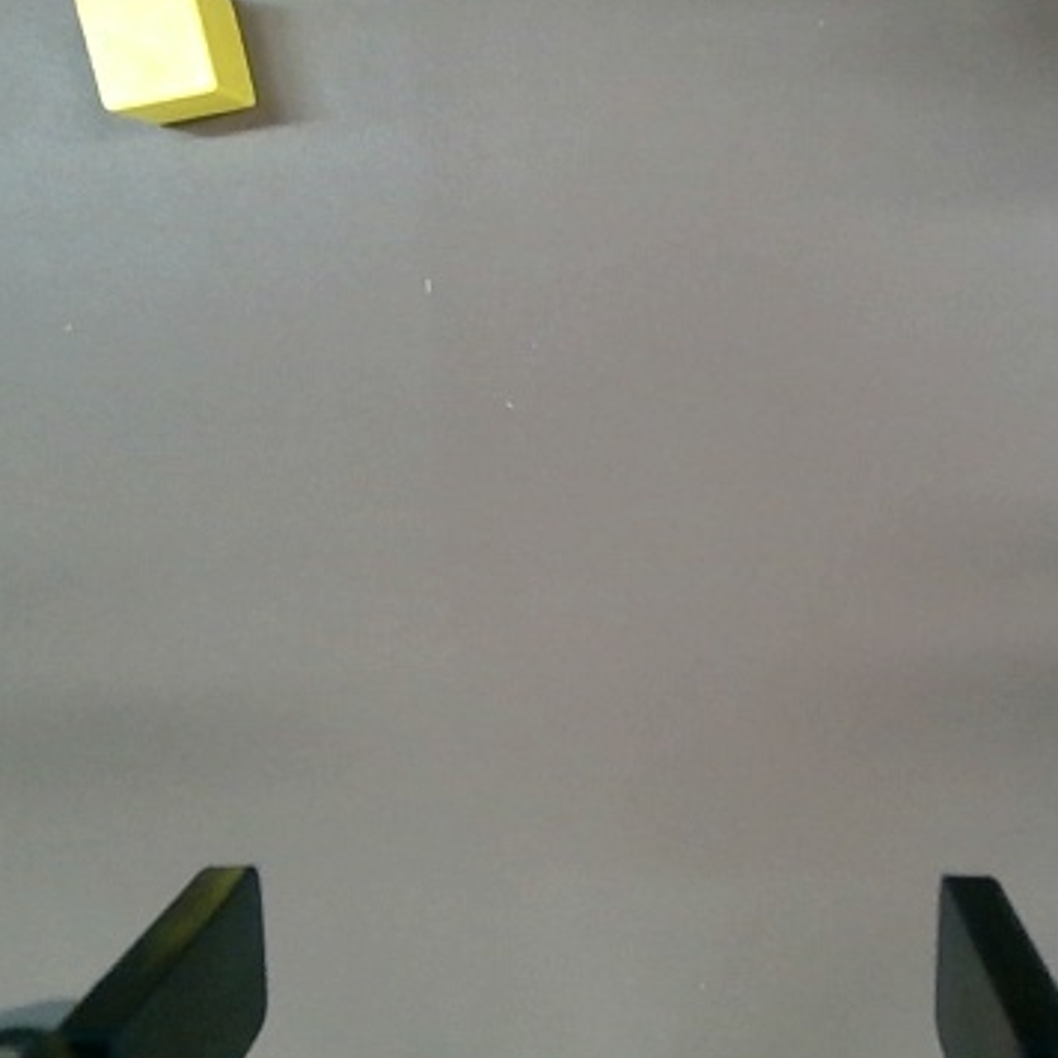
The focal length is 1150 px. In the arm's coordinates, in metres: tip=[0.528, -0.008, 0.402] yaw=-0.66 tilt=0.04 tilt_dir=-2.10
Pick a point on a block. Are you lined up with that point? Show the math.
Block: pixel (161, 34)
Spot straight below the gripper: (652, 476)
Offset right in the picture ≈ -0.197 m
Offset up in the picture ≈ 0.197 m
Picture right, in the arm's axes = (cos(yaw), sin(yaw)) = (cos(-0.66), sin(-0.66)) = (0.790, -0.613)
Picture up, in the arm's axes = (-sin(yaw), cos(yaw)) = (0.613, 0.790)
Move = offset right × picture right + offset up × picture up = -0.197 × (0.790, -0.613) + 0.197 × (0.613, 0.790) = (-0.035, 0.276) m
New position = tip + move = (0.528, -0.008) + (-0.035, 0.276) = (0.493, 0.268) m
Length of the move = √((-0.035)² + 0.276²) = 0.278 m
Lined up (within 0.02 m)? 0.278 ≥ 0.02, so no
